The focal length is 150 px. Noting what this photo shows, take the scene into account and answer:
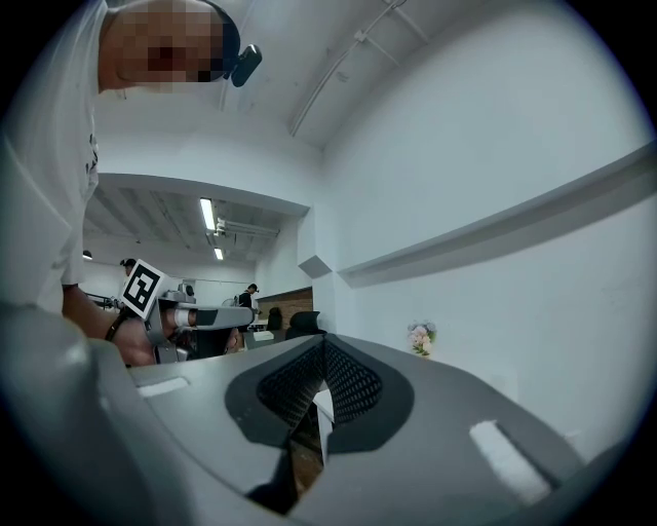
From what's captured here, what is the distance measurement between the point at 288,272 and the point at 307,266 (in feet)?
4.212

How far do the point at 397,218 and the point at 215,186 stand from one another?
1.467 meters

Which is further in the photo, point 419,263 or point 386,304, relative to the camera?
point 386,304

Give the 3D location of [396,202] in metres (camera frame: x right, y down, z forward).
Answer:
(0.428, -0.356, 0.879)

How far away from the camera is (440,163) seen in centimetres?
63.6

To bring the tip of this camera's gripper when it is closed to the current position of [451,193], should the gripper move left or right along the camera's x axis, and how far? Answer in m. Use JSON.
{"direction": "right", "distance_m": 0.606}

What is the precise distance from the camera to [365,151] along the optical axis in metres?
1.150

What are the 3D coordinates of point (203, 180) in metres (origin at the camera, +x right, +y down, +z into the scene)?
(-1.043, -0.676, 1.012)

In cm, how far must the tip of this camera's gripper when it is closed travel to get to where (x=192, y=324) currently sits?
16.7

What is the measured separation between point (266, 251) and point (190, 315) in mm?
4893

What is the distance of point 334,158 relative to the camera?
1.592 m

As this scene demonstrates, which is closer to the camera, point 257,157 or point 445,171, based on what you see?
point 445,171

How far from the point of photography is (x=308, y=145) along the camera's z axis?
1763 mm

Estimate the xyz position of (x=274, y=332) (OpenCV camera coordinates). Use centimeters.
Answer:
(-91.3, 124.1, 245.5)

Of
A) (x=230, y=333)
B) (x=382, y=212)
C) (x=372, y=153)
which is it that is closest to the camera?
(x=230, y=333)

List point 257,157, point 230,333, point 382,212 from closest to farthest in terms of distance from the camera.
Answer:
point 230,333 → point 382,212 → point 257,157

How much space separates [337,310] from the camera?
126.4 centimetres

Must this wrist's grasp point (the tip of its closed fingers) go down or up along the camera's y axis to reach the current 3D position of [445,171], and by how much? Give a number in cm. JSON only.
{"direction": "up", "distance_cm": 51.4}

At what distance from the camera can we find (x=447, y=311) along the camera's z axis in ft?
2.306

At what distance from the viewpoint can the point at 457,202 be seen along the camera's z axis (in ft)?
1.881

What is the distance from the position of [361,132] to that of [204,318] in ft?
5.705

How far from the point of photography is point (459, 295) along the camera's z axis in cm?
65.9

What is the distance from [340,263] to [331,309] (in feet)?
1.354

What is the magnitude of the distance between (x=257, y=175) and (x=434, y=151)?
1.440m

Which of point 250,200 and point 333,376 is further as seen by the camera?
point 250,200

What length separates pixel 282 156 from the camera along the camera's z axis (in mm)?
1507

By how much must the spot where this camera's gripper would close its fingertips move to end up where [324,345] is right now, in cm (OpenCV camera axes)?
(0.5, 0.7, -0.6)
